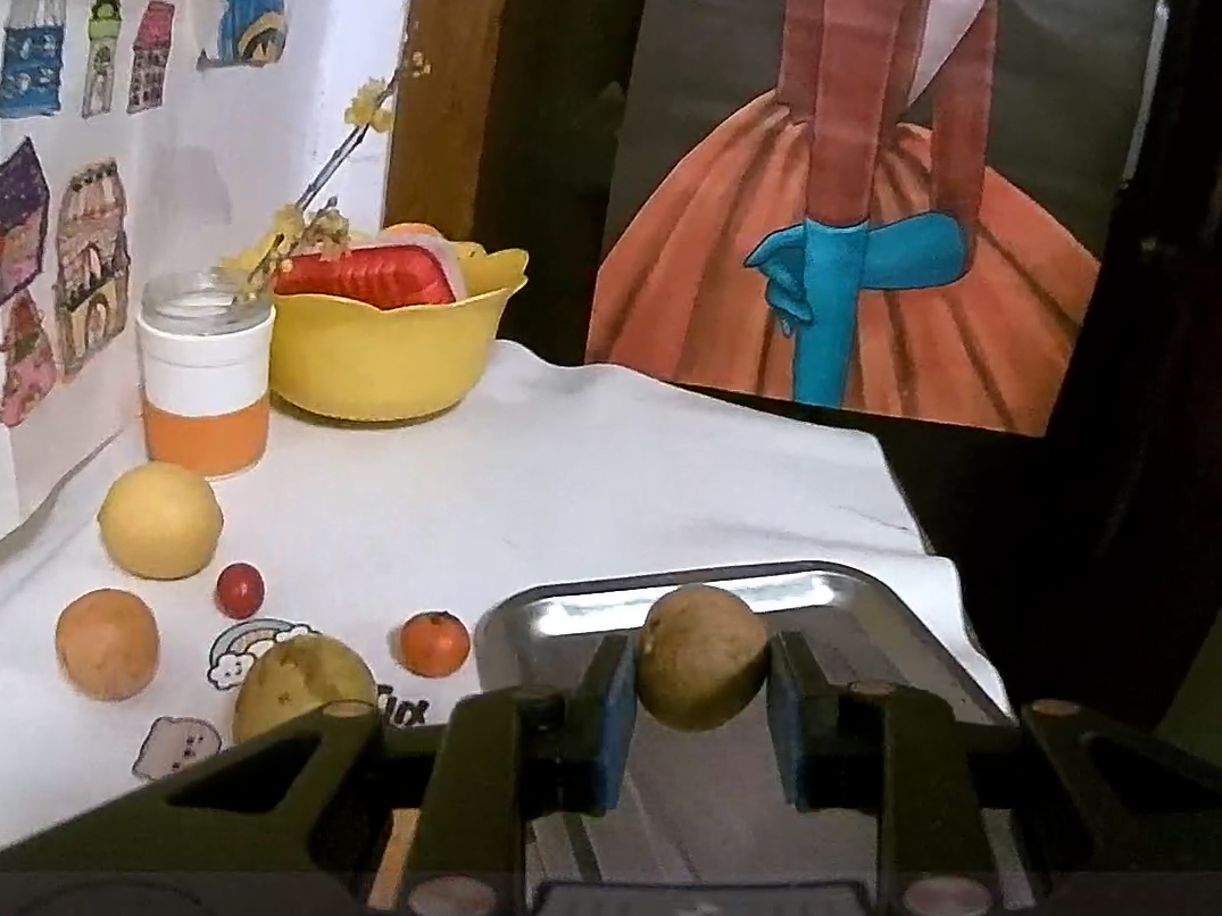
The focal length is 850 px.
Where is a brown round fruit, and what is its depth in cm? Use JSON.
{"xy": [704, 638], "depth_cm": 15.1}
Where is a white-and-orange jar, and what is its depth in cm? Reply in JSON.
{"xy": [206, 373], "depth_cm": 40.3}
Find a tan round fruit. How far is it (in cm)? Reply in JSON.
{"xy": [109, 643], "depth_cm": 25.7}
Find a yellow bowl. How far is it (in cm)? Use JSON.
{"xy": [398, 343], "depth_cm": 48.9}
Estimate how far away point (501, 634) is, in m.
0.361
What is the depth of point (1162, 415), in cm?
97.3
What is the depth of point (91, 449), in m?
0.372
